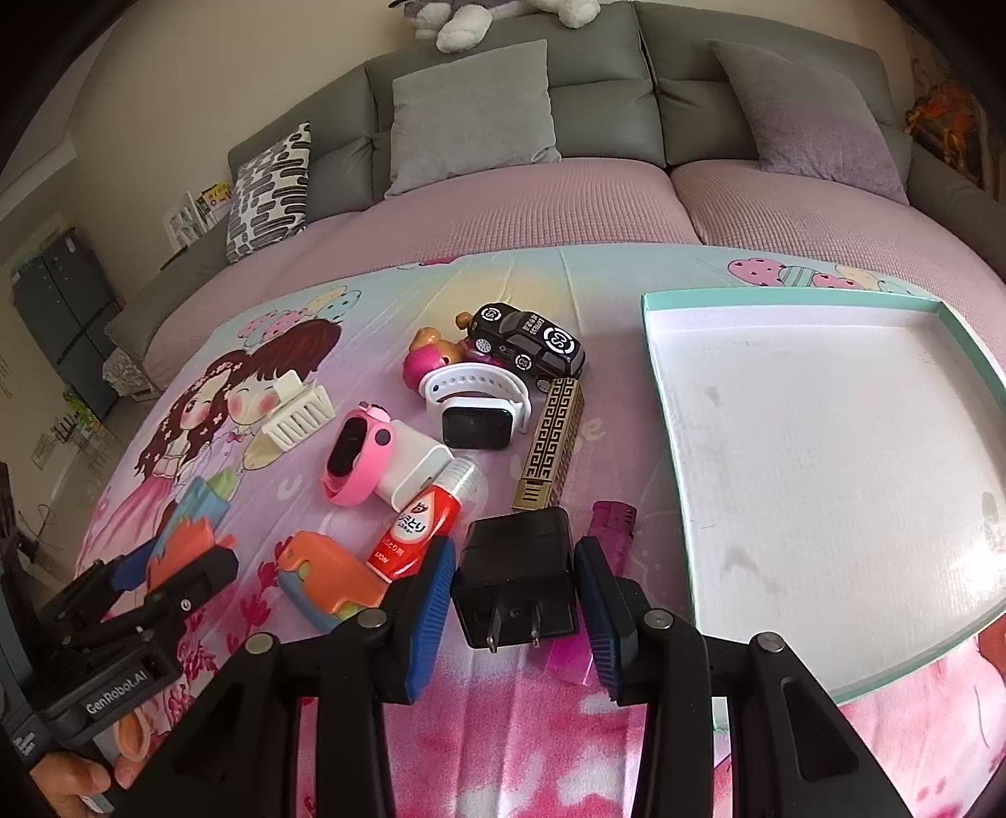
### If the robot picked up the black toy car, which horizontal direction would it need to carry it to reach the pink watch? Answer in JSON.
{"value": "left"}

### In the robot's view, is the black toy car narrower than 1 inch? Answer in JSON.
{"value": false}

